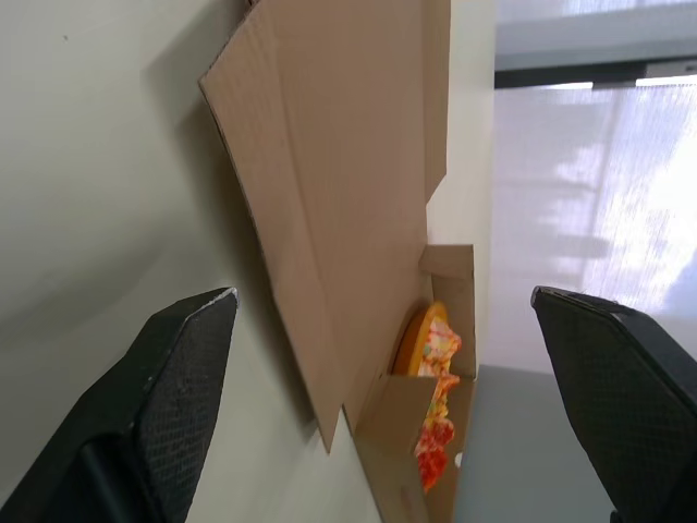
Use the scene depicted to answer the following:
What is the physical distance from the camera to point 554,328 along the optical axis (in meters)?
0.093

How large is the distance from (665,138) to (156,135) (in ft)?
3.244

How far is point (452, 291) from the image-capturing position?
38.9cm

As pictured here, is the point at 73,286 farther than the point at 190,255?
No

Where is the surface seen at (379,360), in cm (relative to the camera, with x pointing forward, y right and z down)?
(27.0, 1.9, 6.1)

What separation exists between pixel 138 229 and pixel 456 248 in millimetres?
276

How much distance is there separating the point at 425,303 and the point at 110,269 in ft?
0.994

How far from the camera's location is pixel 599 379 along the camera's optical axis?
2.97 inches

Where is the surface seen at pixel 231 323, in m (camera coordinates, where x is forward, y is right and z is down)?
(0.094, -0.026, 0.013)

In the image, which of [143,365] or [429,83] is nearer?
[143,365]

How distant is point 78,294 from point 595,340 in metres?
0.101

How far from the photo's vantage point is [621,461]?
0.070 meters

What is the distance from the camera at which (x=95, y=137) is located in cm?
8.9

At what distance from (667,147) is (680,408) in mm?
981

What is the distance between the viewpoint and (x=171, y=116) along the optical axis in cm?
10.3

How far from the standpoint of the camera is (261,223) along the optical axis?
0.122 m

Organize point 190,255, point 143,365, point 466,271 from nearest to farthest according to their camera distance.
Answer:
point 143,365
point 190,255
point 466,271

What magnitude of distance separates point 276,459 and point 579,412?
0.115m

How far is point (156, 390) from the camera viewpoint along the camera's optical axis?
0.198 feet

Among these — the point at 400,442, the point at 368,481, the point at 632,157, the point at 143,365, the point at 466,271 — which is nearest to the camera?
the point at 143,365

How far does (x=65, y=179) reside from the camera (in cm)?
8.4

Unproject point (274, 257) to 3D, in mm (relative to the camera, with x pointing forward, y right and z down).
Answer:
(130, -23, -2)
